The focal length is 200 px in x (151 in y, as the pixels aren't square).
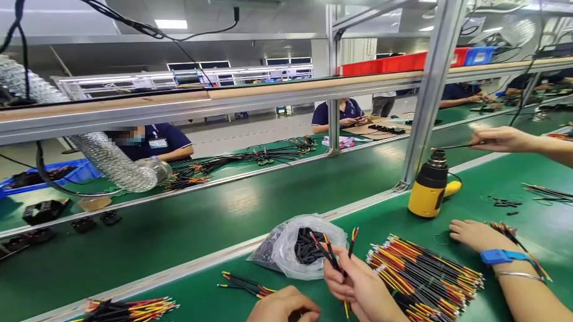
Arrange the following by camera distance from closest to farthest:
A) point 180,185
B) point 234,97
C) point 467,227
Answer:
point 234,97, point 467,227, point 180,185

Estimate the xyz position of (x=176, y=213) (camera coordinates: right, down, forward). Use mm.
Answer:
(-434, 272, 811)

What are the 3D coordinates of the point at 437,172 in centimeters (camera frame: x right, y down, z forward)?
(38.2, 3.6, 49.7)

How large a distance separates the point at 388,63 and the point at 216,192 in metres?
0.937

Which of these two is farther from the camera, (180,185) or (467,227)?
(180,185)

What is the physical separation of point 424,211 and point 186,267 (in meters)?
0.646

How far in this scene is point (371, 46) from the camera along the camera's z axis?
12.292ft

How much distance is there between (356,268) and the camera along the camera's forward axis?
310mm

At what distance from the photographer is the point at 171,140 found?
4.025 ft

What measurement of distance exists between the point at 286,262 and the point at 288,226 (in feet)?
0.285

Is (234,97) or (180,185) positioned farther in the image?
(180,185)

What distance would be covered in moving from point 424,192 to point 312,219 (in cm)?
31.9

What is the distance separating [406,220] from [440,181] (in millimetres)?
200

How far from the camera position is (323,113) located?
141.4 cm

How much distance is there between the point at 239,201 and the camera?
0.849 m

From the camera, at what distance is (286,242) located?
447mm

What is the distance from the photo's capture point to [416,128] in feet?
1.901

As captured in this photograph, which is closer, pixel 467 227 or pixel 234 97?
pixel 234 97

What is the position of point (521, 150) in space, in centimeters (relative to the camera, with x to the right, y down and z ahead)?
(51.4, -3.2, 42.3)

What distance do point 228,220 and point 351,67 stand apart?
3.111 feet

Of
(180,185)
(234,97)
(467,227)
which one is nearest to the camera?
(234,97)

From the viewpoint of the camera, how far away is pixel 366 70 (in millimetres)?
685

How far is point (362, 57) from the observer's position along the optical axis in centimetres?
422.1
